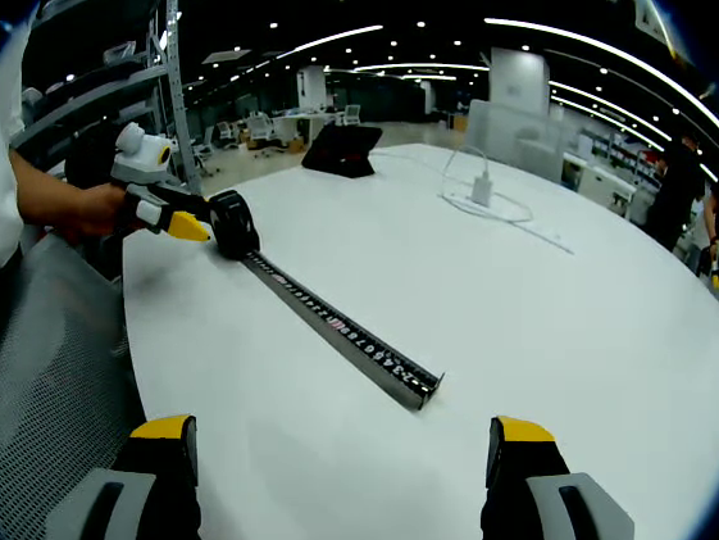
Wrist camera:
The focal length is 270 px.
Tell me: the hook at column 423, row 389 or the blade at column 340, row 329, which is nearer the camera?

The hook.

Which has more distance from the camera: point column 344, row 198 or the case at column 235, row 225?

Point column 344, row 198.

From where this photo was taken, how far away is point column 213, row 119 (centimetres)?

~430.9 centimeters.

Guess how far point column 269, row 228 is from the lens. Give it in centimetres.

~40.9 centimeters.

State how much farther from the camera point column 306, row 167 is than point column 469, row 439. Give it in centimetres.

~55.3 centimeters.

